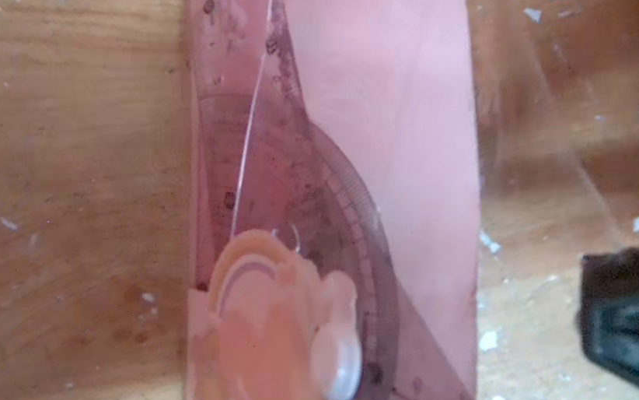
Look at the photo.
Who's farther from the camera here, the surface at (533, 391) or the surface at (83, 30)? Reply in plain English.

The more distant is the surface at (533, 391).

The surface at (70, 70) and the surface at (572, 152): which of them is farther from the lens? Reply in plain English.

The surface at (572, 152) is the more distant one.

Depth to the surface at (525, 11), please. Reply in plain English.

It's about 6.5 in away.

What's the camera's distance to the surface at (577, 54)? Reply in plain English.

Roughly 6.6 in from the viewpoint.

How far away from the viewer does the surface at (574, 316) sit? Reply in plain English.

The surface at (574, 316) sits about 6.6 in away.

